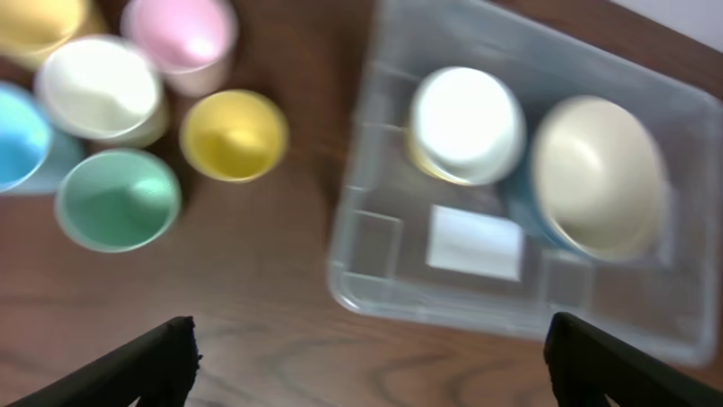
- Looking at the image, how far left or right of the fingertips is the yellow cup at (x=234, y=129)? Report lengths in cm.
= 13 left
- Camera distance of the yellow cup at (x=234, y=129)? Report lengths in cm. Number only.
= 36
